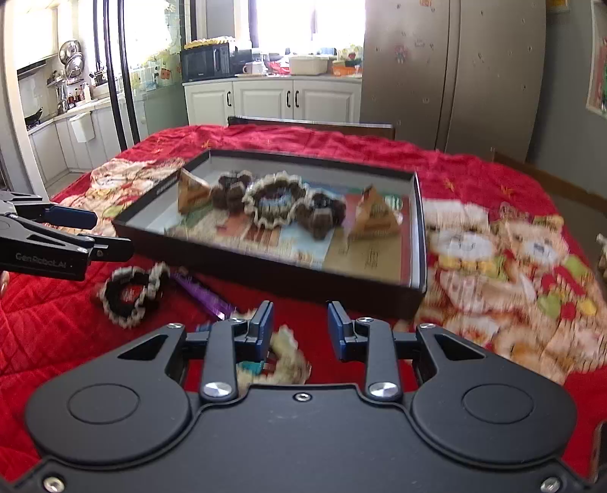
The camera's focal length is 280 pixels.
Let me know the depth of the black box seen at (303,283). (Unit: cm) 22.1
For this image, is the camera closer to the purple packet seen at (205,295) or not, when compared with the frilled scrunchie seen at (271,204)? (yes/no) Yes
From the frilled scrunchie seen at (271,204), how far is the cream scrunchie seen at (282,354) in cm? 18.6
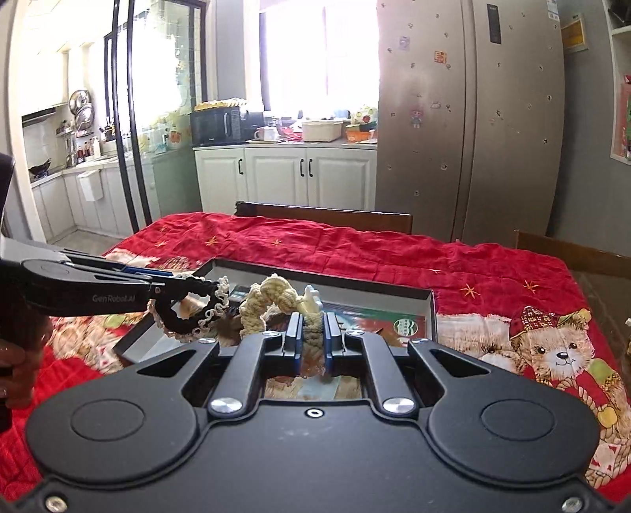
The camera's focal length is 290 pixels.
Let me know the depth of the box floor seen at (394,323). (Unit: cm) 33.8
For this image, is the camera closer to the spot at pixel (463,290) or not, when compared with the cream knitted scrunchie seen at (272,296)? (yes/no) No
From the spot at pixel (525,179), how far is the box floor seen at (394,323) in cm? 121.2
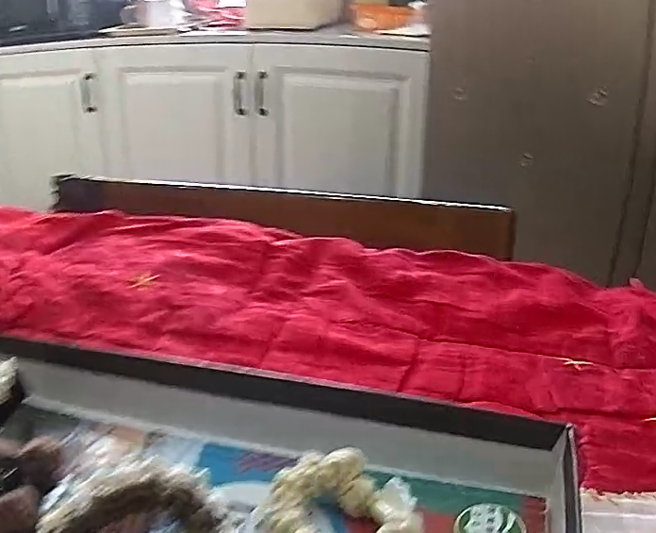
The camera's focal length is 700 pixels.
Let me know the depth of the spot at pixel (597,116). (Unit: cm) 119.4
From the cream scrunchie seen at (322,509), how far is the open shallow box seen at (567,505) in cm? 9.8
